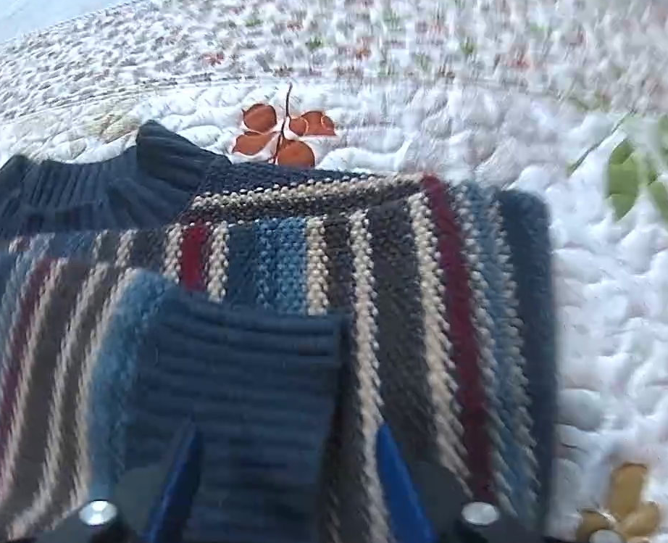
- Depth check: is point (201, 30) in front of point (109, 211) from the camera's point of view?
1. Yes
2. No
- 2
- Which sits further from the lens, point (315, 289) or point (469, 175)?
1. point (315, 289)
2. point (469, 175)
- 2
- Distance of point (373, 428) from the lens?
1. 0.263 m
2. 0.148 m
- 2
- Depth check: which is nearer the camera, point (201, 343) or point (93, 237)?
1. point (93, 237)
2. point (201, 343)
- 2
